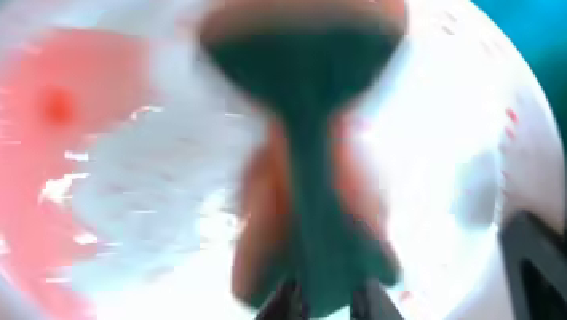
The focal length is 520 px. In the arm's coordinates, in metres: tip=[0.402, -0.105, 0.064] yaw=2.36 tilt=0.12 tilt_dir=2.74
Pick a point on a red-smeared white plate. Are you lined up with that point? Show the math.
Red-smeared white plate: pixel (136, 207)
Going straight down, the gripper lands at: (302, 148)
Error right in the image ~ -0.050 m
Error up in the image ~ -0.019 m
Image right, in the arm's axes = (cos(yaw), sin(yaw)) = (cos(2.36), sin(2.36)) = (-0.710, 0.704)
Image up, in the arm's axes = (-sin(yaw), cos(yaw)) = (-0.704, -0.710)
Move = error right * image right + error up * image up = -0.050 * (-0.710, 0.704) + (-0.019) * (-0.704, -0.710) = (0.049, -0.022) m
New position = tip + move = (0.402, -0.105) + (0.049, -0.022) = (0.451, -0.127) m
Distance to move = sqrt(0.049**2 + (-0.022)**2) = 0.054 m
Lined up (within 0.02 m)? 0.054 >= 0.02, so no
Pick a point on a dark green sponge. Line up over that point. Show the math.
Dark green sponge: pixel (302, 71)
Going straight down, the gripper lands at: (302, 148)
Error right in the image ~ 0.001 m
Error up in the image ~ 0.023 m
Image right, in the arm's axes = (cos(yaw), sin(yaw)) = (cos(2.36), sin(2.36)) = (-0.710, 0.704)
Image up, in the arm's axes = (-sin(yaw), cos(yaw)) = (-0.704, -0.710)
Move = error right * image right + error up * image up = 0.001 * (-0.710, 0.704) + 0.023 * (-0.704, -0.710) = (-0.017, -0.016) m
New position = tip + move = (0.402, -0.105) + (-0.017, -0.016) = (0.385, -0.121) m
Distance to move = sqrt((-0.017)**2 + (-0.016)**2) = 0.023 m
Lined up already (within 0.02 m)? 0.023 >= 0.02, so no
